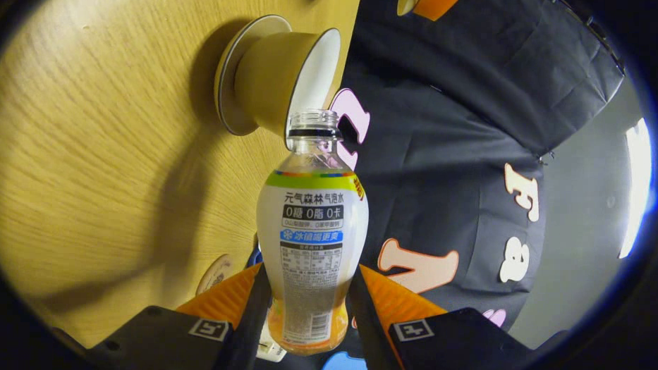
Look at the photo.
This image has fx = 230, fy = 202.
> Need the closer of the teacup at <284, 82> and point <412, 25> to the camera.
the teacup at <284, 82>
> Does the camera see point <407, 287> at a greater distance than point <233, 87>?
yes
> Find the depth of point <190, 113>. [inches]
3.9 inches
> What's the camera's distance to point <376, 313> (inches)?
3.8 inches
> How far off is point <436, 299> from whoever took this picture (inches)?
25.9 inches
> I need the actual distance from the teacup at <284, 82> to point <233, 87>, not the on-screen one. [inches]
1.3 inches
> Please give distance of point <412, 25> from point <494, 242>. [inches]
41.8 inches
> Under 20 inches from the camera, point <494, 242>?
no
